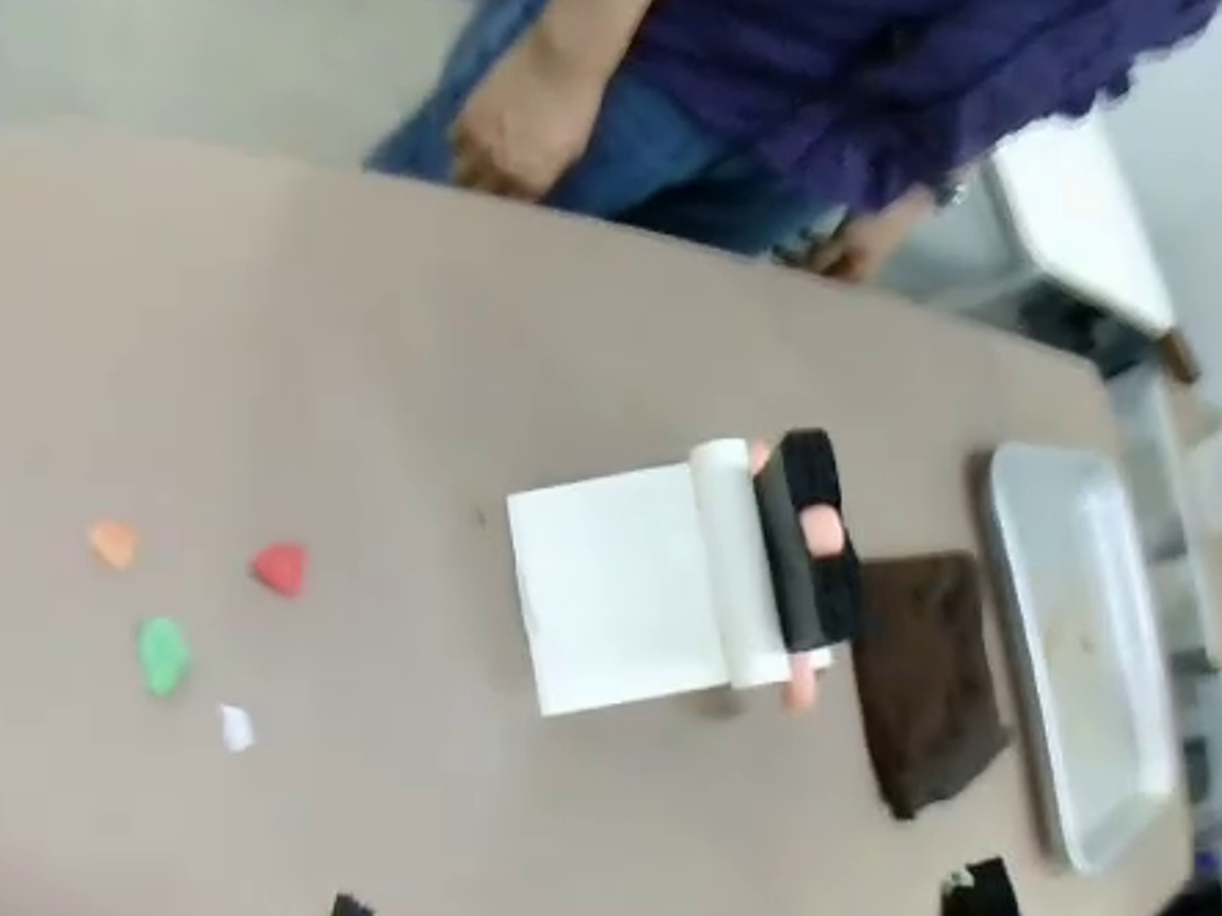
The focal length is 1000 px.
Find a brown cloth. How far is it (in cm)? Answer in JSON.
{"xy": [936, 735], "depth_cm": 62.8}
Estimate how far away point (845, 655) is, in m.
0.60
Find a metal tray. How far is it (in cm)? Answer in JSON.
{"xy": [1093, 688], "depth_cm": 84.2}
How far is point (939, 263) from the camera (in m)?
1.45
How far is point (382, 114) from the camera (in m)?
1.53
